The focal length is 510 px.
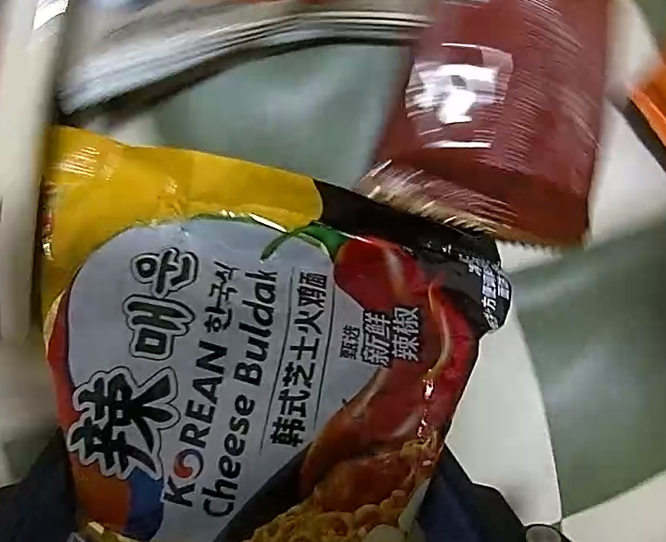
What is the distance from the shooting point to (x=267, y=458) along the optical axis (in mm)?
89

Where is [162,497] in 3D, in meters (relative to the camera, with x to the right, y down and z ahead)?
(-0.031, 0.043, 0.085)

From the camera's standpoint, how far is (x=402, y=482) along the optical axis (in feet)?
0.30

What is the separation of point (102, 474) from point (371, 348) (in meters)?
0.06

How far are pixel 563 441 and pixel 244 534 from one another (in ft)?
0.30

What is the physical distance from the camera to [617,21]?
140 millimetres

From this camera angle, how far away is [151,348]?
8.7 cm

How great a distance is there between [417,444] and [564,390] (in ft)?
0.20

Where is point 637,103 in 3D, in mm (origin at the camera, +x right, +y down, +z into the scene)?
(103, -55, 139)

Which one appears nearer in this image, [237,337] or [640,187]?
[237,337]

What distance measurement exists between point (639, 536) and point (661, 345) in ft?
0.20

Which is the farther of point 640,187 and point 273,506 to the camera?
point 640,187

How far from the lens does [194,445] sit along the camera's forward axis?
0.09 m

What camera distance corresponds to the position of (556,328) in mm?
129

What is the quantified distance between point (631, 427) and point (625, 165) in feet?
0.26

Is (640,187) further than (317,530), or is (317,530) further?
(640,187)

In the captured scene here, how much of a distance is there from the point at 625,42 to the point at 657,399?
0.379 feet

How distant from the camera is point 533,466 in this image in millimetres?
128

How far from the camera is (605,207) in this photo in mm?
137

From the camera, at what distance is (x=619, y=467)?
12.7 centimetres

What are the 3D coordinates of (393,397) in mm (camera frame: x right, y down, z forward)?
(12, 24, 93)
